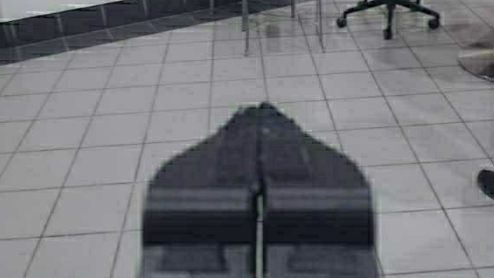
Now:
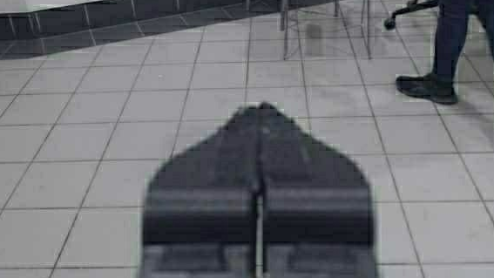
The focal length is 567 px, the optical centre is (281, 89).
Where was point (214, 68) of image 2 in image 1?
[181, 66]
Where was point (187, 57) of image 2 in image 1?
[156, 58]
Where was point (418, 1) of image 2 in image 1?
[367, 1]
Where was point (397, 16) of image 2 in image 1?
[348, 15]
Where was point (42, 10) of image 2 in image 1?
[18, 19]
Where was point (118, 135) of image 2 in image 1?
[95, 126]
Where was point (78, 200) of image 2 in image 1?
[60, 182]
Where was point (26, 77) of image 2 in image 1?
[4, 80]
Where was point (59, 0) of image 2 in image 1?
[33, 10]
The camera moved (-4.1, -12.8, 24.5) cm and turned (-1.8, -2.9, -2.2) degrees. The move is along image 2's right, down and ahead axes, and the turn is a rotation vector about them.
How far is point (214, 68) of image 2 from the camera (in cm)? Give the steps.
Match in image 1: (181, 66)
Lens distortion: small
With the camera's turn undone = (181, 66) rotated by (1.8, 2.9, 2.2) degrees = (211, 45)
Disparity in y = 45 − 68 = -23 px
Pixels from centre = 45 − 89 = -44 px
Depth = (focal length × move down − pixels from centre × move ahead) ÷ disparity = (567 × (-12.8) − (-44) × 24.5) ÷ (-23) = (-7257.6 − (-1078)) ÷ (-23) = -6179.6 ÷ (-23) = 268.7 cm
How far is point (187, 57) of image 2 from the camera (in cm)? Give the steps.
Match in image 1: (156, 58)
Lens distortion: small
With the camera's turn undone = (156, 58) rotated by (1.8, 2.9, 2.2) degrees = (187, 36)
Disparity in y = 36 − 57 = -21 px
Pixels from centre = 36 − 89 = -53 px
Depth = (focal length × move down − pixels from centre × move ahead) ÷ disparity = (567 × (-12.8) − (-53) × 24.5) ÷ (-21) = (-7257.6 − (-1298.5)) ÷ (-21) = -5959.1 ÷ (-21) = 283.8 cm
